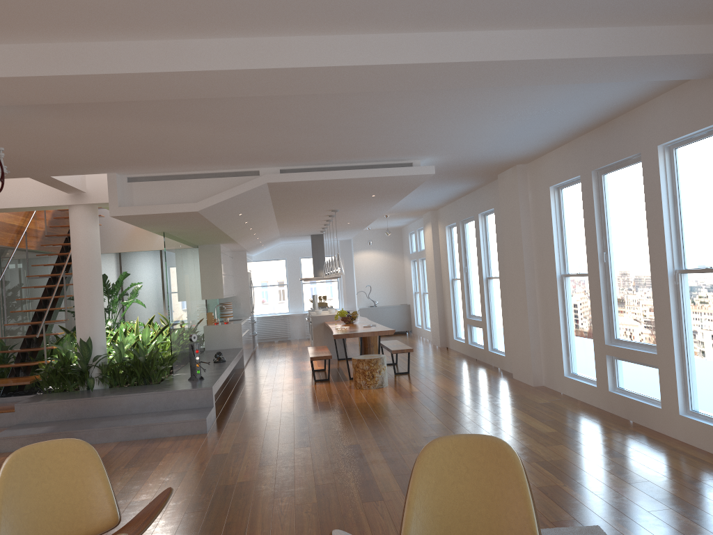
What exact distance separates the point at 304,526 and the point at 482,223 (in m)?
6.71

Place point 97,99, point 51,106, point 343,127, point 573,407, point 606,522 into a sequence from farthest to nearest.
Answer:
point 573,407, point 343,127, point 51,106, point 97,99, point 606,522

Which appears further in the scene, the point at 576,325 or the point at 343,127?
the point at 576,325

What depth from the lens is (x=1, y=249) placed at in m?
8.79

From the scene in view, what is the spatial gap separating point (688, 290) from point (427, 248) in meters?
8.09

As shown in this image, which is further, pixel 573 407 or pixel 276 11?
pixel 573 407

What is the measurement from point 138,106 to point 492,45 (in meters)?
2.33

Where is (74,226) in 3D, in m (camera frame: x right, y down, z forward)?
(-3.36, -0.49, 7.37)

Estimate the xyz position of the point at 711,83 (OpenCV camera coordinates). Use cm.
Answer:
(243, -126, 423)

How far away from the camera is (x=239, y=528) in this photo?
12.2 feet

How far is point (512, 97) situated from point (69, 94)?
118 inches

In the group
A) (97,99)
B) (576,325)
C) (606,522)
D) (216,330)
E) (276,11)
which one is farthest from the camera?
(216,330)

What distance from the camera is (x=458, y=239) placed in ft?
35.5

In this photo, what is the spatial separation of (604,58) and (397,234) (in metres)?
12.5

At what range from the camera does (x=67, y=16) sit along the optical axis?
2961 mm

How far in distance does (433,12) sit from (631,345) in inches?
148

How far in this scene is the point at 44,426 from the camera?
252 inches

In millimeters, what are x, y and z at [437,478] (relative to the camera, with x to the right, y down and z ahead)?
(341, 885, 2594)

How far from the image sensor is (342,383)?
343 inches

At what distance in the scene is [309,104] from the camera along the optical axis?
4.38 metres

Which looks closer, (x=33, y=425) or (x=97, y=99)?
(x=97, y=99)

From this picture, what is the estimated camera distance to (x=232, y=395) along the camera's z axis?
27.5ft

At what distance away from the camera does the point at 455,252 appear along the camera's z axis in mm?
11539
